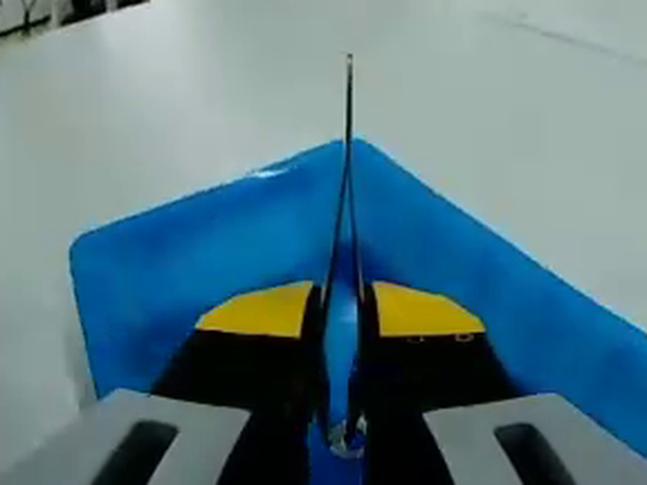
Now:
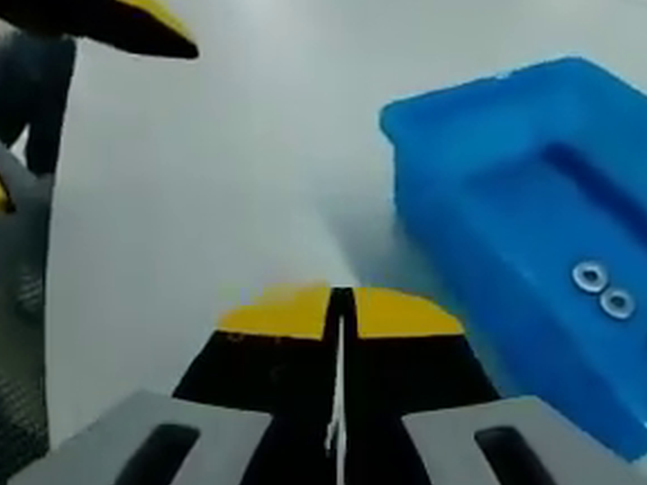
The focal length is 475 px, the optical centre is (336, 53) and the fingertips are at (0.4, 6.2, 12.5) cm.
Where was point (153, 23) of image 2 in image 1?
out of view
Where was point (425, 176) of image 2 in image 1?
[112, 319]
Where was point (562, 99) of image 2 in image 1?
[341, 192]
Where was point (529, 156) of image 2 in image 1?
[300, 262]
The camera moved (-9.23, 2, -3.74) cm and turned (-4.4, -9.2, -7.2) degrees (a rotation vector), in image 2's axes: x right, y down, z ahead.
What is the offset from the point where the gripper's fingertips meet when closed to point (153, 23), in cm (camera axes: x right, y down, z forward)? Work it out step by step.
Same point in image 1: out of view, so can't triangulate
Estimated depth ≈ 20.6 cm
Right of the camera ≈ -8.4 cm
Down from the camera ≈ -1.4 cm
From the fingertips = (right, down, depth) - fingertips = (-8.4, -1.4, 20.6) - (0.4, 6.2, 12.5) = (-8.8, -7.6, 8.1) cm
Between the fingers? no
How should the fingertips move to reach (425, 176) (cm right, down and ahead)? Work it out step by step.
Same point in image 1: (112, 319)
Lens distortion: too large to triangulate
Estimated depth ≈ 17.0 cm
Right of the camera ≈ 3.3 cm
Down from the camera ≈ 4.5 cm
From the fingertips = (right, down, depth) - fingertips = (3.3, 4.5, 17.0) - (0.4, 6.2, 12.5) = (2.9, -1.7, 4.5) cm
Between the fingers? no
